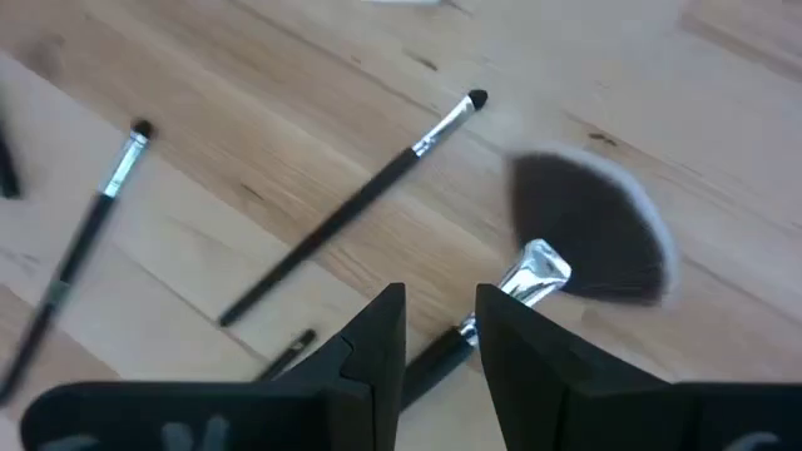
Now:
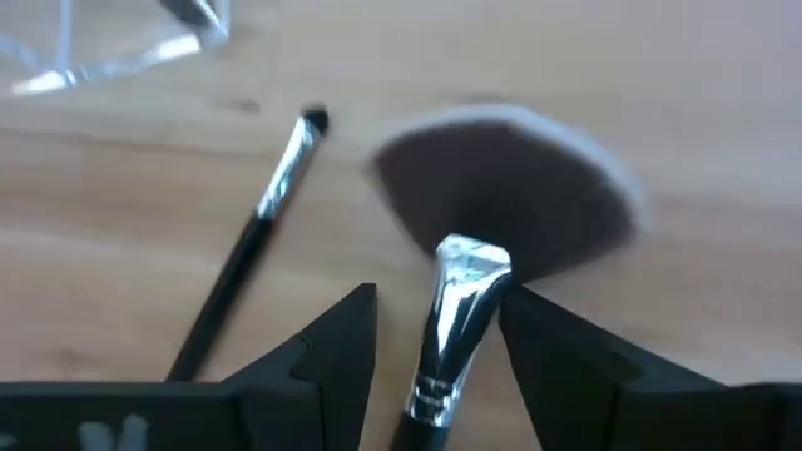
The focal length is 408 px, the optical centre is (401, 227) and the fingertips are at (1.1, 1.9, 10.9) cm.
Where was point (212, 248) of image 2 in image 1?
[370, 161]
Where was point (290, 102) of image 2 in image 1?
[462, 73]
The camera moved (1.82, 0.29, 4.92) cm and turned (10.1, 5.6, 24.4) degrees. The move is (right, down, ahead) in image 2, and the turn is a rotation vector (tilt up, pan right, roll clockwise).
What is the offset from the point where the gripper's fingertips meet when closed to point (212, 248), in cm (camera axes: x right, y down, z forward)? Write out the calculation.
Same point in image 1: (370, 161)
Lens distortion: small
Without the rotation = (370, 161) rotated by (-10.1, -5.6, -24.4) degrees = (321, 258)
Parallax in x = 321 − 212 = 109 px
Pixels from centre = 321 − 401 = -80 px
Depth = (focal length × move right − pixels from centre × move ahead) / parallax = (408 × 1.82 − (-80) × 4.92) / 109 = (742.56 − (-393.6)) / 109 = 1136.16 / 109 = 10.4 cm
Right of the camera = (x − centre x) × depth / focal length = (212 − 401) × 10.4 / 408 = -4.8 cm
Down from the camera = (y − centre y) × depth / focal length = (248 − 227) × 10.4 / 408 = 0.5 cm
From the fingertips = (right, down, depth) − fingertips = (-4.8, 0.5, 10.4) − (1.1, 1.9, 10.9) = (-5.9, -1.4, -0.5) cm
Is that point where the fingertips would close? no
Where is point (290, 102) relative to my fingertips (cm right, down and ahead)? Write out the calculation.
Same point in image 1: (462, 73)
Lens distortion: small
Without the rotation = (462, 73) rotated by (-10.1, -5.6, -24.4) degrees = (370, 147)
Parallax in x = 370 − 290 = 80 px
Pixels from centre = 370 − 401 = -31 px
Depth = (focal length × move right − pixels from centre × move ahead) / parallax = (408 × 1.82 − (-31) × 4.92) / 80 = (742.56 − (-152.52)) / 80 = 895.08 / 80 = 11.2 cm
Right of the camera = (x − centre x) × depth / focal length = (290 − 401) × 11.2 / 408 = -3.0 cm
Down from the camera = (y − centre y) × depth / focal length = (102 − 227) × 11.2 / 408 = -3.4 cm
From the fingertips = (right, down, depth) − fingertips = (-3.0, -3.4, 11.2) − (1.1, 1.9, 10.9) = (-4.1, -5.3, 0.3) cm
Is that point where the fingertips would close? no
